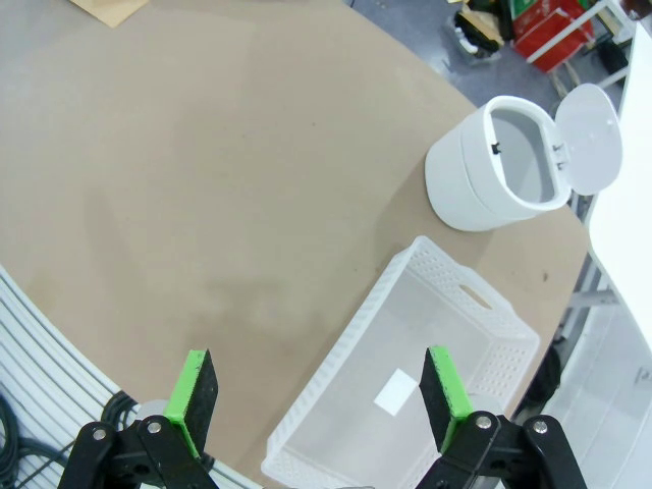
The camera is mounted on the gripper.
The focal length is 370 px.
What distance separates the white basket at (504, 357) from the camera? About 16.9 inches
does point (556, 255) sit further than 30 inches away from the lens No
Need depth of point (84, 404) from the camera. About 17.9 inches
